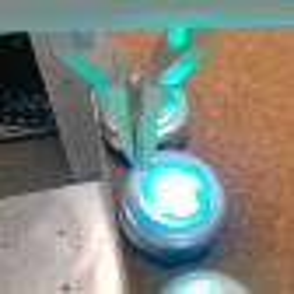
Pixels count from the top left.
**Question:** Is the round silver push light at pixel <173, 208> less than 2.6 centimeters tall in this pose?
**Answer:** no

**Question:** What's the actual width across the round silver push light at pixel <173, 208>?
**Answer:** Roughly 6.4 centimeters.

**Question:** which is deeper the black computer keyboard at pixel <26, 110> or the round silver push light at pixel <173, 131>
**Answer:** Looks like the black computer keyboard.

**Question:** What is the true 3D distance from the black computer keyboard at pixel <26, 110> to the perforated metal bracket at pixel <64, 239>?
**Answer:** ~141.7 centimeters

